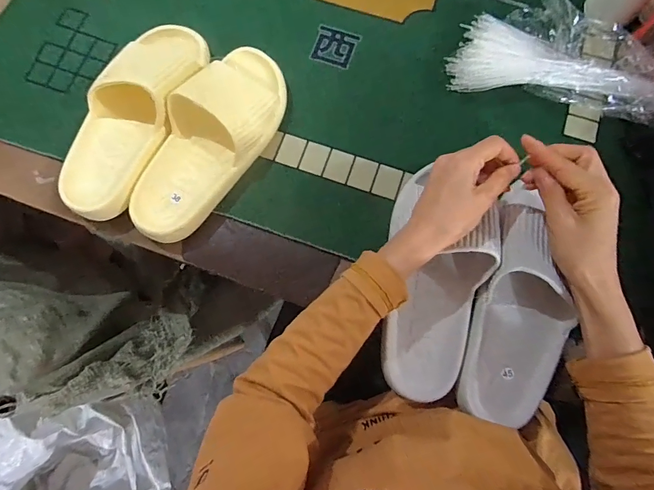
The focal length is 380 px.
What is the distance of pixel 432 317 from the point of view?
406 millimetres

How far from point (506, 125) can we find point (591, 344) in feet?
0.925

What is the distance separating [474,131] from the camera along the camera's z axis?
19.20 inches

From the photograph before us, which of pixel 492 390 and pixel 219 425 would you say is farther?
pixel 492 390

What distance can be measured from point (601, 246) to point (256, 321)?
2.116 ft

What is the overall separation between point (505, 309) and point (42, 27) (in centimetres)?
66.9

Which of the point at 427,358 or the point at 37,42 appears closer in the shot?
the point at 427,358

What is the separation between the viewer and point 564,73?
17.26 inches

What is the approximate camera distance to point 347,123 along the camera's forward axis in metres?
0.492

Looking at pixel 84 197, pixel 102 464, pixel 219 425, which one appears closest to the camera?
pixel 219 425

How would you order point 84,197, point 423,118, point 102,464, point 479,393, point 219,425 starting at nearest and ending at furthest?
point 219,425 < point 479,393 < point 84,197 < point 423,118 < point 102,464

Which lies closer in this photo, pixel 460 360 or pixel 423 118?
pixel 460 360

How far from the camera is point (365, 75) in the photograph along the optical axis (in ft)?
1.630

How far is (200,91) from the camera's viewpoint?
41.7 centimetres

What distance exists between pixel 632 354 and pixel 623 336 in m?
0.016

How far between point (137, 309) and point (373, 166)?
0.778 metres

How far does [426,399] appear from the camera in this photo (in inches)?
15.04

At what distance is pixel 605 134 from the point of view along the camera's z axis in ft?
1.527

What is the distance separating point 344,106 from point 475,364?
350 mm

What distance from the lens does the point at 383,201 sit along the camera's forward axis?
0.445m

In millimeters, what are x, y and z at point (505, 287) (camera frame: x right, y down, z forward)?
(191, 45, 397)

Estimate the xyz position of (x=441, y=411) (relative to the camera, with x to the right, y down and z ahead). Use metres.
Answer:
(0.116, 0.168, 0.377)

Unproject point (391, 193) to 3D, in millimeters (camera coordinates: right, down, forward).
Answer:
(77, -61, 445)
